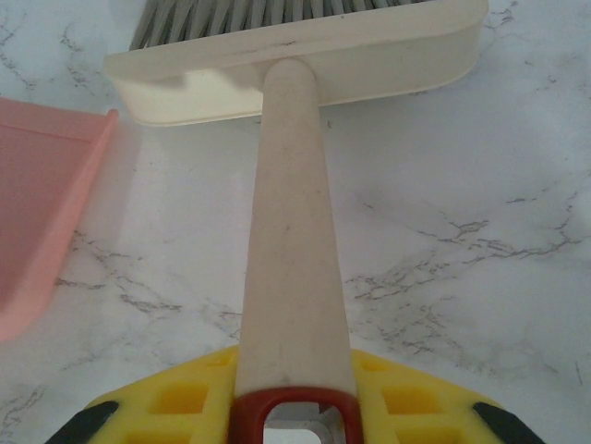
Guess how far the brush at (287, 232) is from the lens. [centimetres]
=> 8.8
Compare the depth of pixel (144, 404) and pixel (495, 331). Which is farther?
=> pixel (495, 331)
Who is nearer to the camera, pixel (338, 388) or pixel (64, 200)?
=> pixel (338, 388)
How far is the brush at (287, 232) away from pixel (338, 388) in centimetres?
=> 3.7
what is distance of pixel (427, 358) to the camera
[centimetres]
=> 16.0
Is pixel (345, 265) nearer than 13 cm to the camera or not? Return a boolean.
=> False
depth from camera for pixel (519, 391)
[centimetres]
=> 15.6
